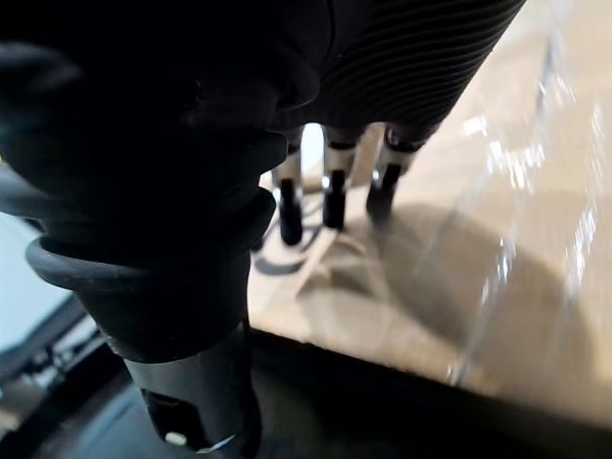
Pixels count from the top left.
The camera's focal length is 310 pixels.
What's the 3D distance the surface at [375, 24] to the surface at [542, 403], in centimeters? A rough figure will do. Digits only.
9

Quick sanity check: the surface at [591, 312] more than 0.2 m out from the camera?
No

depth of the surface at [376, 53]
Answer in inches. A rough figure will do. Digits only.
3

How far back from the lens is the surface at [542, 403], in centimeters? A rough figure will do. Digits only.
7

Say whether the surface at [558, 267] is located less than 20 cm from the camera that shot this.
Yes

